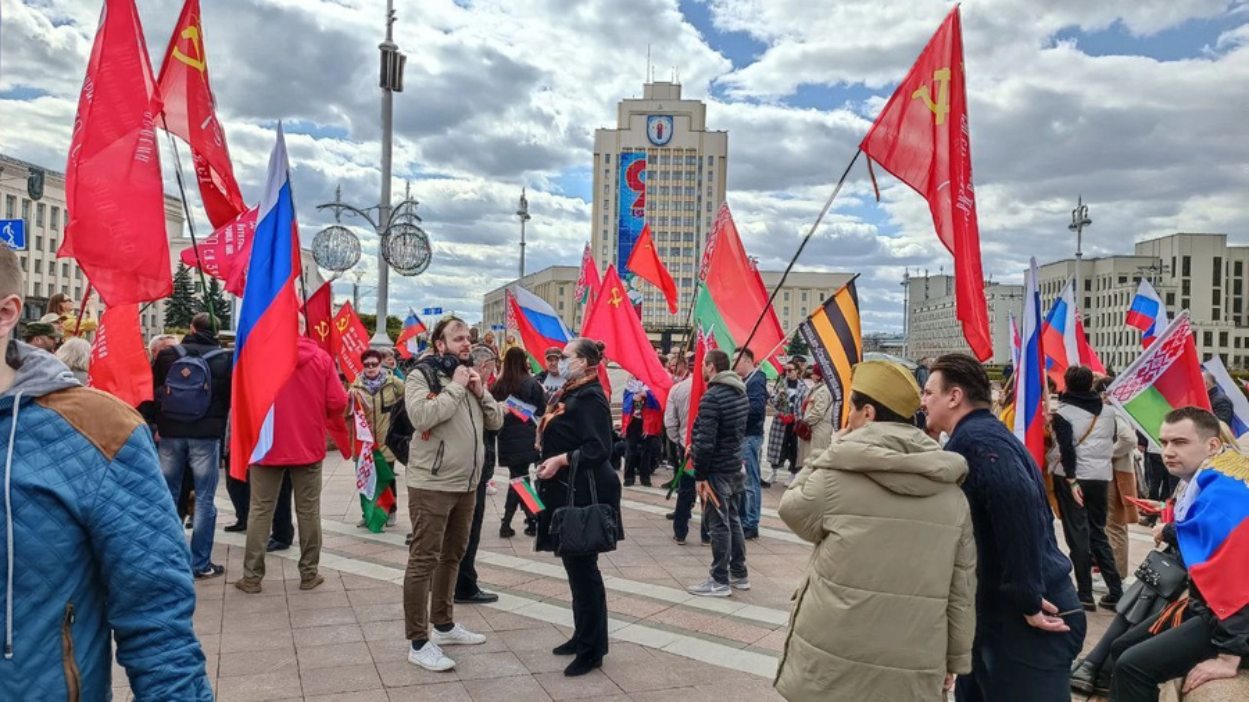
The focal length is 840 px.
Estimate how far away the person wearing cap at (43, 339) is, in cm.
724.0
